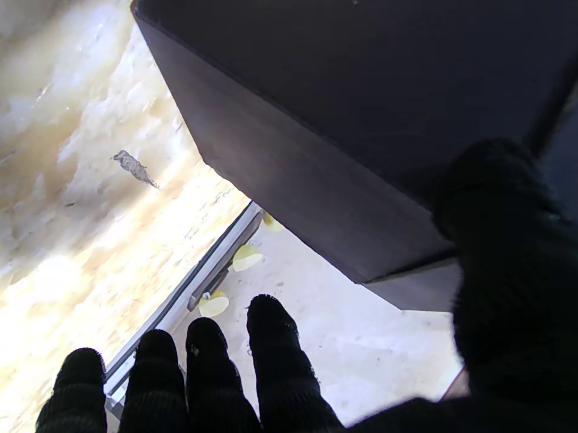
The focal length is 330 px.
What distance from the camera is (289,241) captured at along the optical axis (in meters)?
0.486

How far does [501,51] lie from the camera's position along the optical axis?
0.105m

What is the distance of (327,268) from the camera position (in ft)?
1.510

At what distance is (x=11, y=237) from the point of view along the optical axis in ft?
0.455

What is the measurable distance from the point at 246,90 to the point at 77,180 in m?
0.106

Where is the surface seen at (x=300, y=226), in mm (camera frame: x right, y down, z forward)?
(6, 6, 202)

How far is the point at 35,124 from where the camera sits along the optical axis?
0.377 feet

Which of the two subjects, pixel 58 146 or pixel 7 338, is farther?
pixel 7 338

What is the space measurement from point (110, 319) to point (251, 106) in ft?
0.944

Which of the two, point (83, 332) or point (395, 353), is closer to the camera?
point (83, 332)

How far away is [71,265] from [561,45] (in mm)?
248

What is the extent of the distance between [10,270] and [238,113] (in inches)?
5.67

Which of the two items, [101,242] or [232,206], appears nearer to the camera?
[101,242]

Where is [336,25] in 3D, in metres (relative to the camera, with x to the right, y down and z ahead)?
(0.015, -0.061, 0.108)

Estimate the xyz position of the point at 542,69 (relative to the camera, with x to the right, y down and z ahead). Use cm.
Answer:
(7.0, -4.1, 10.3)

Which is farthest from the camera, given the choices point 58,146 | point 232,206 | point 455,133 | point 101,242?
point 232,206

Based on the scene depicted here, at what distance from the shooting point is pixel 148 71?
147 mm

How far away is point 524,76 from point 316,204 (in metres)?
0.081

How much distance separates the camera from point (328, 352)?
0.428 metres

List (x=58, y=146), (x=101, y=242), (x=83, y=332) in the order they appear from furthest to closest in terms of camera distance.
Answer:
(x=83, y=332) > (x=101, y=242) > (x=58, y=146)

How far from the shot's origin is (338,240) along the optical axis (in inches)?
6.76

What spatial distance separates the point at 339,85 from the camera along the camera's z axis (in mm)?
104

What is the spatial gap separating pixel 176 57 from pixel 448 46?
94mm
